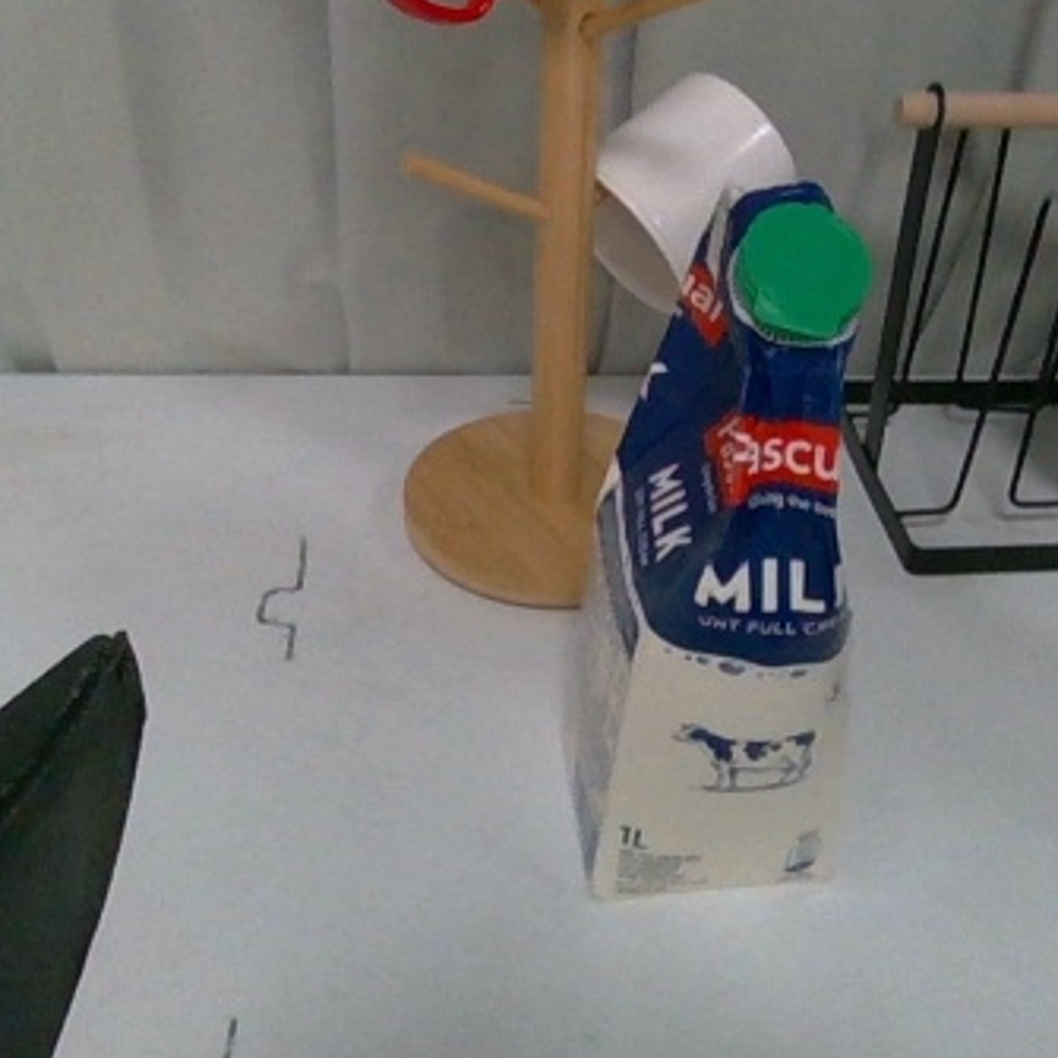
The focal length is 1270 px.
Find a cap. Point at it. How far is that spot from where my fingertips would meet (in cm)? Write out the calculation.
Where the fingertips would meet: at (628, 648), depth: about 10.2 cm
Cap: at (803, 260), depth: about 28.1 cm
Forward = object depth - fingertip depth = 28.1 - 10.2 = 17.9 cm
Right of the fingertips: about 5.5 cm
Down from the fingertips: about -4.9 cm
Straight-line distance = sqrt(forward^2 + right^2 + down^2) = sqrt(17.9^2 + 5.5^2 + (-4.9)^2) = 19.4 cm
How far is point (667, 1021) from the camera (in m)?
0.342
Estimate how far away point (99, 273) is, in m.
0.574
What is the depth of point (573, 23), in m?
0.414
